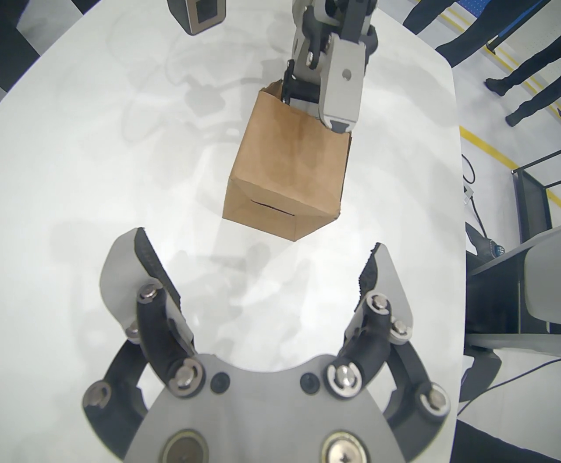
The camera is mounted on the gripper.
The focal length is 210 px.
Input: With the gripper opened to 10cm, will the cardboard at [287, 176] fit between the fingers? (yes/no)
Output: yes
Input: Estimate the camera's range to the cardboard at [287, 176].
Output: 141mm.
